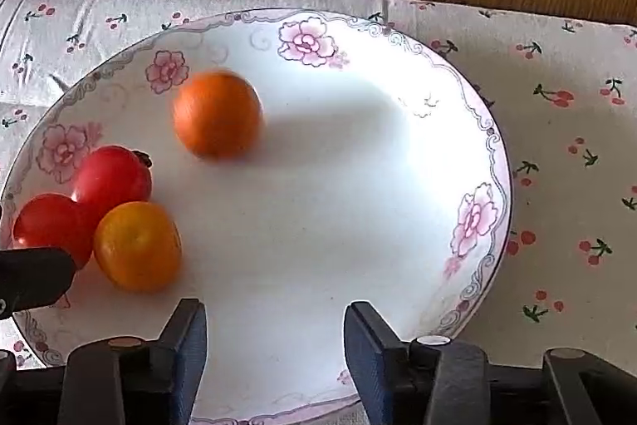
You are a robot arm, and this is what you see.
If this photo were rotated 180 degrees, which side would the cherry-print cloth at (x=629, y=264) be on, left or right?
left
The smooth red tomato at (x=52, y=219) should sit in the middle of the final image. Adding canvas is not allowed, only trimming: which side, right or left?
right
